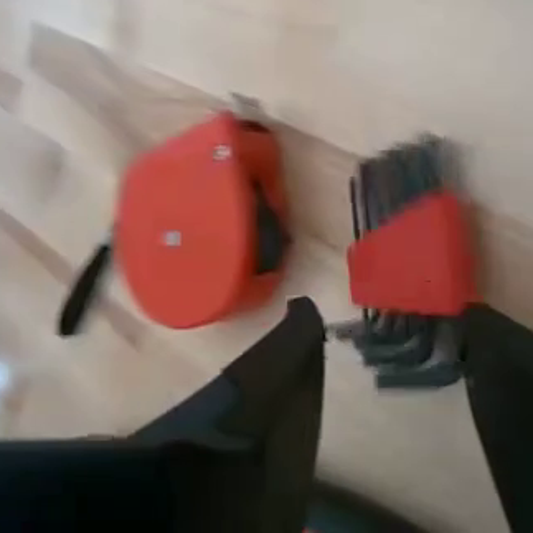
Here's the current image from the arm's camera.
fingertip-to-red tape measure at pixel (195, 243) distance: 0.073 meters
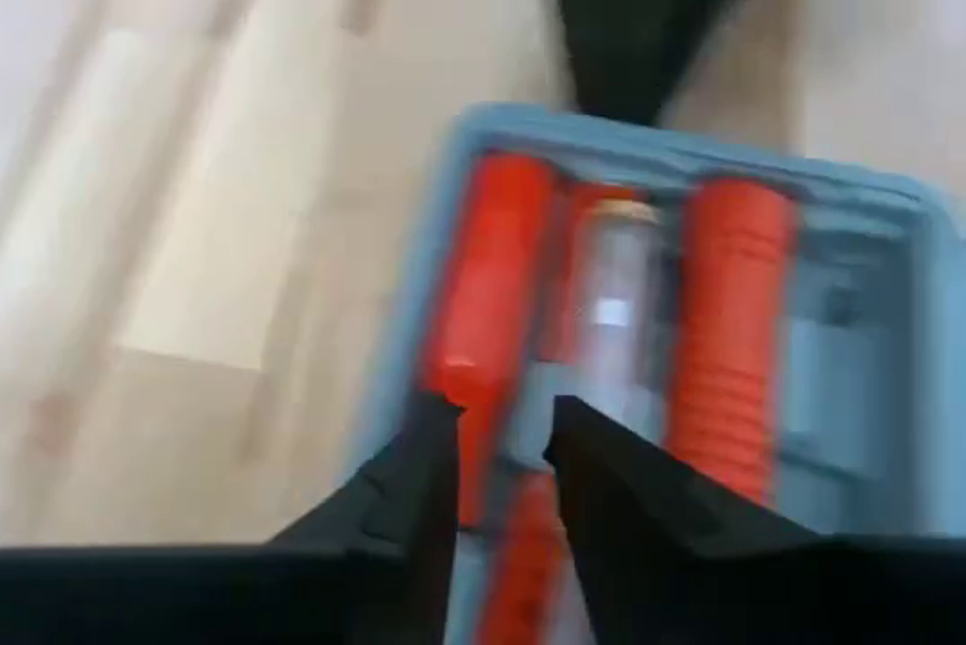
fingertip-to-red handle at pixel (487, 270) distance: 0.034 meters
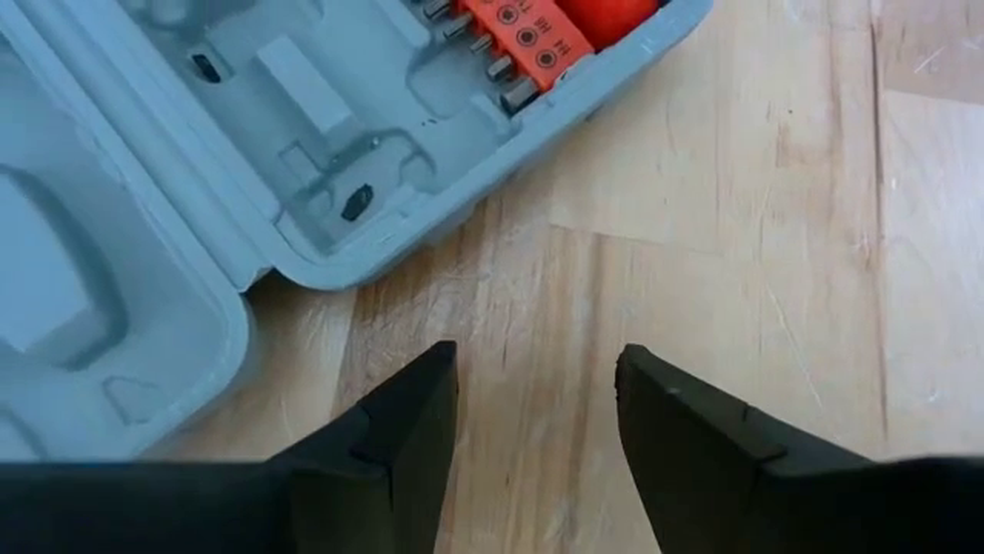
fingertip-to-open light-blue plastic tool case at pixel (229, 183) distance: 0.076 meters
